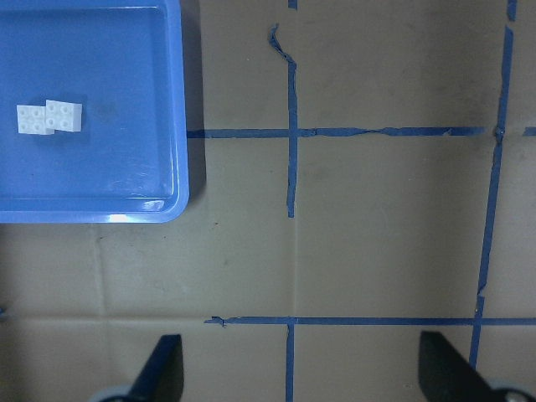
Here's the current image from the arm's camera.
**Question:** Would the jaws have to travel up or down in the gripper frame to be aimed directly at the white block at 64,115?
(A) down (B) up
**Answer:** (B)

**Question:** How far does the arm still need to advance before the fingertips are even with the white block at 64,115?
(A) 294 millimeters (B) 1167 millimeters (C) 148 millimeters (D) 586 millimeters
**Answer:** (A)

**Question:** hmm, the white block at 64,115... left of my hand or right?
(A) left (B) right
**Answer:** (A)

